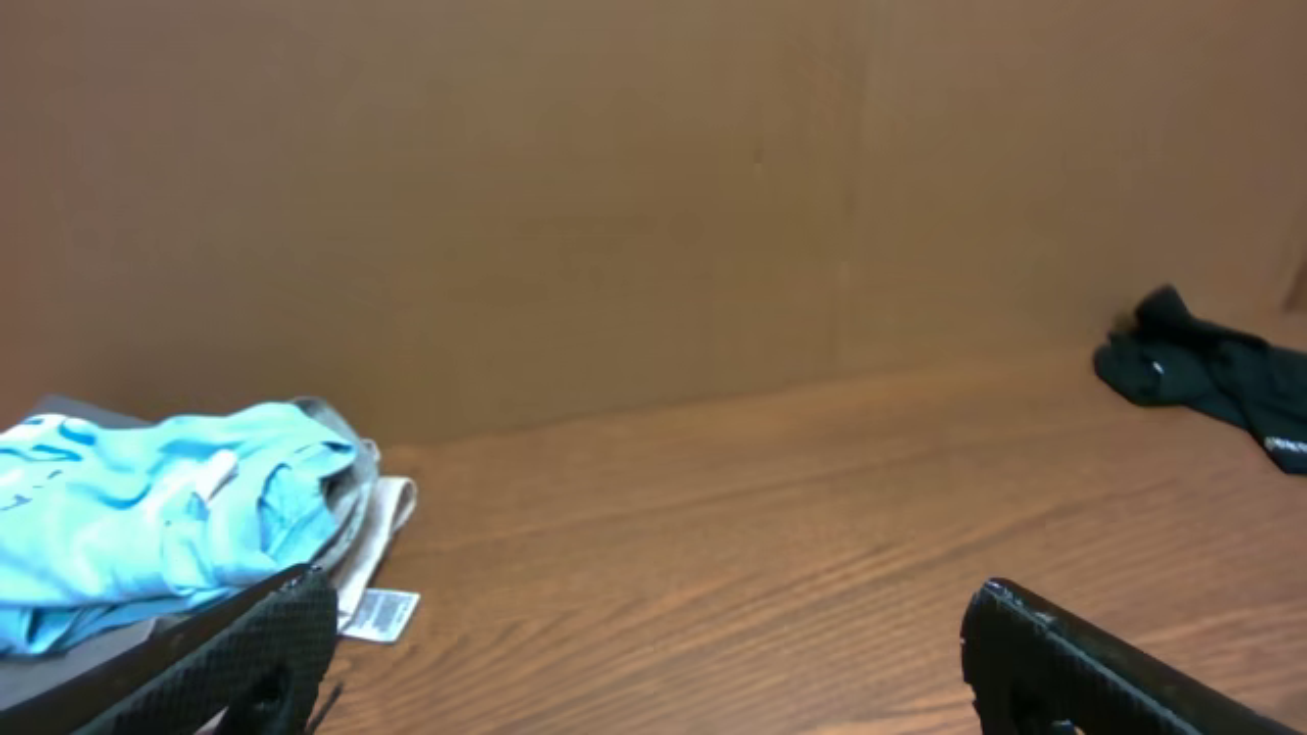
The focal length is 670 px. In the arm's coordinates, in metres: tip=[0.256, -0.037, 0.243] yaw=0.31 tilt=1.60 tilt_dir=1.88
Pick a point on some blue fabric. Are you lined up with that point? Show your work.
Blue fabric: at (125, 552)
Going straight down, the gripper lands: below the picture
Error right in the picture: about -0.264 m
Error up in the picture: about 0.183 m
Picture right, in the arm's axes = (cos(yaw), sin(yaw)) = (cos(0.31), sin(0.31)) = (0.952, 0.305)
Picture up, in the arm's axes = (-sin(yaw), cos(yaw)) = (-0.305, 0.952)
Move = error right * picture right + error up * picture up = -0.264 * (0.952, 0.305) + 0.183 * (-0.305, 0.952) = (-0.307, 0.094) m
New position = tip + move = (0.256, -0.037) + (-0.307, 0.094) = (-0.051, 0.057) m
Distance to move = sqrt((-0.307)^2 + 0.094^2) = 0.321 m
Lined up (within 0.02 m)? 0.321 >= 0.02, so no
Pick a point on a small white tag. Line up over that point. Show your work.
Small white tag: at (389, 605)
Going straight down, the gripper lands: below the picture
Error right in the picture: about -0.178 m
Error up in the picture: about 0.253 m
Picture right, in the arm's axes = (cos(yaw), sin(yaw)) = (cos(0.31), sin(0.31)) = (0.952, 0.305)
Picture up, in the arm's axes = (-sin(yaw), cos(yaw)) = (-0.305, 0.952)
Move = error right * picture right + error up * picture up = -0.178 * (0.952, 0.305) + 0.253 * (-0.305, 0.952) = (-0.247, 0.187) m
New position = tip + move = (0.256, -0.037) + (-0.247, 0.187) = (0.009, 0.150) m
Distance to move = sqrt((-0.247)^2 + 0.187^2) = 0.310 m
Lined up to begin with (within 0.02 m)? 0.310 >= 0.02, so no
